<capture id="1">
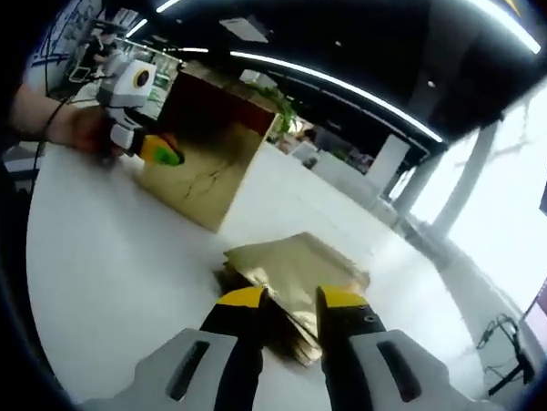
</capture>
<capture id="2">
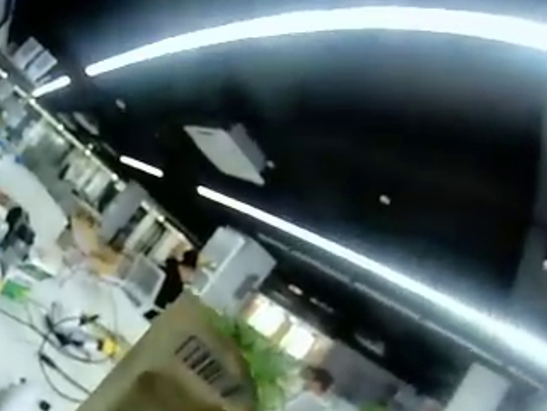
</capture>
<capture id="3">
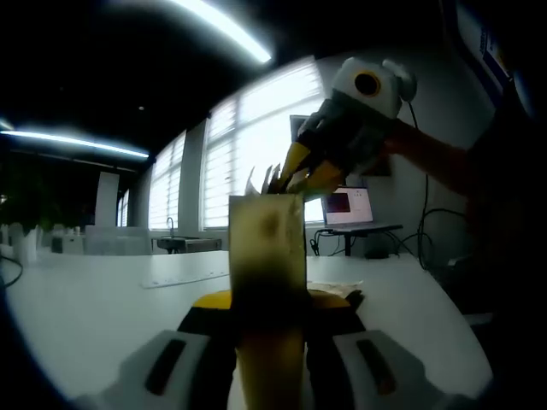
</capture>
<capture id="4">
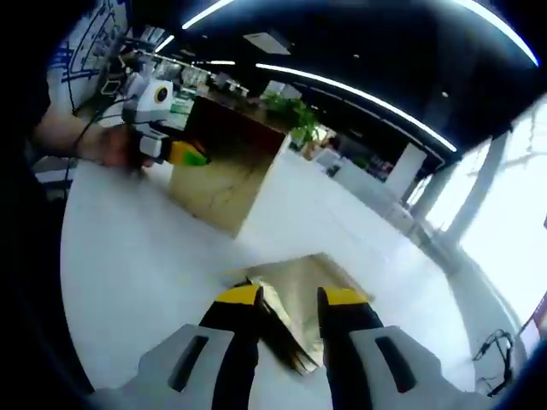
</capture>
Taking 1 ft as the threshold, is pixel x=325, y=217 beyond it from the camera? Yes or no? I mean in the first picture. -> yes
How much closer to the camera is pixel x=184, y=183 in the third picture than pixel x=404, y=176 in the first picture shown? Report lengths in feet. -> 6.4 ft
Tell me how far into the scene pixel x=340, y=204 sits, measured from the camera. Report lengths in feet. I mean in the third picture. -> 3.4 ft
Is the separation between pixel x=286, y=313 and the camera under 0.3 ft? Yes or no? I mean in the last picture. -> no
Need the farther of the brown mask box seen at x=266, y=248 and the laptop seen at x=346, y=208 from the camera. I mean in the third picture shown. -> the laptop
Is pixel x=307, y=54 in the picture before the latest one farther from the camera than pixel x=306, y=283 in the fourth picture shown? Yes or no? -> yes
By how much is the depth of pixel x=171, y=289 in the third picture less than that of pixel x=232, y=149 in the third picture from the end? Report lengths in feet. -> 12.4 ft
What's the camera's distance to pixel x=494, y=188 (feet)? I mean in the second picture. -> 7.9 ft
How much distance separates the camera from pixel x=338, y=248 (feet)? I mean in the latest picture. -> 1.2 ft
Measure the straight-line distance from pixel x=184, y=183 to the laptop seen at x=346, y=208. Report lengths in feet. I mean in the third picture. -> 8.7 ft
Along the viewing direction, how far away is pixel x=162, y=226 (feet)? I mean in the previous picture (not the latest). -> 10.9 ft
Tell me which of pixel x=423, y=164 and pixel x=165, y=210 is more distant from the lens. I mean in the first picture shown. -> pixel x=423, y=164
